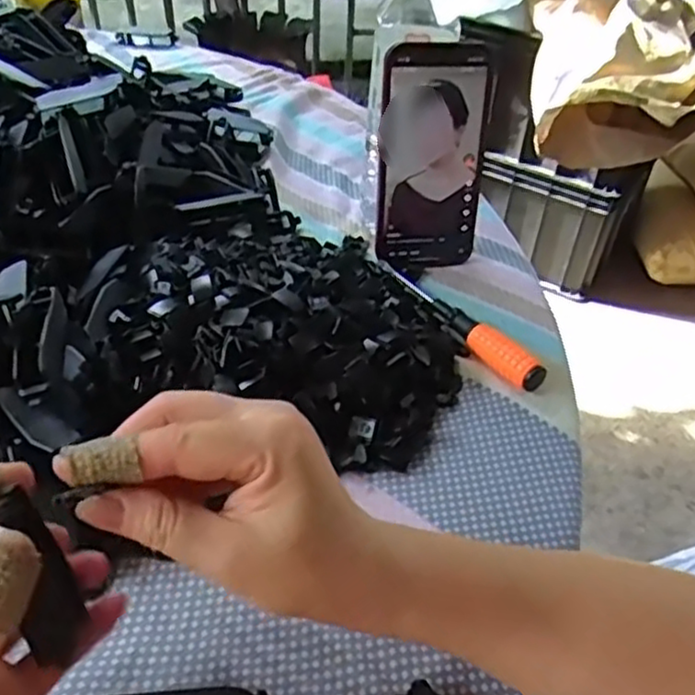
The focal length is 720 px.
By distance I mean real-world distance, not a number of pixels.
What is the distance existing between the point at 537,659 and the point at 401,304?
259 mm

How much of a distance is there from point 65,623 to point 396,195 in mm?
374

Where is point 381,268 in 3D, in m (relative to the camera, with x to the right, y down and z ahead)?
(0.026, -0.060, 0.548)

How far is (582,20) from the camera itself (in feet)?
5.144

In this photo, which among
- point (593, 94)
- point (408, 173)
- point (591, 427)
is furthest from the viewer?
point (591, 427)

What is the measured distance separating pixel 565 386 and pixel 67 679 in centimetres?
32.3

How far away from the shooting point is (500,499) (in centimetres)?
39.3

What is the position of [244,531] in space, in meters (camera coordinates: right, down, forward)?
(-0.035, 0.062, 0.244)

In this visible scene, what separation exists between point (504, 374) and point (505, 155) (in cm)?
153.7

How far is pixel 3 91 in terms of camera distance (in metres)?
0.563

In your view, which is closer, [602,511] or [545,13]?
[602,511]

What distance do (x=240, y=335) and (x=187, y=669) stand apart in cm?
17.7

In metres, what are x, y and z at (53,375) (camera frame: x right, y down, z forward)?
(-0.142, 0.014, 0.351)

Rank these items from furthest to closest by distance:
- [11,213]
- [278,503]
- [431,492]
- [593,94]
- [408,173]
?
[593,94]
[408,173]
[11,213]
[431,492]
[278,503]

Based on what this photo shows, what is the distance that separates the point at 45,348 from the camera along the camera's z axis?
1.165 feet

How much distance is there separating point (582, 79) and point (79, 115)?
3.661ft

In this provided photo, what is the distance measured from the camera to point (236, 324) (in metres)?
0.417

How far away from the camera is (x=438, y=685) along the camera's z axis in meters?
0.313

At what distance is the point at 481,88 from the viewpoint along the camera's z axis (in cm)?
50.5

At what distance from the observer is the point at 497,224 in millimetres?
624

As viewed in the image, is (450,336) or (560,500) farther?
(450,336)

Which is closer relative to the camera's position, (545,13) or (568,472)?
(568,472)

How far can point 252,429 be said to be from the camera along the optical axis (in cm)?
24.7
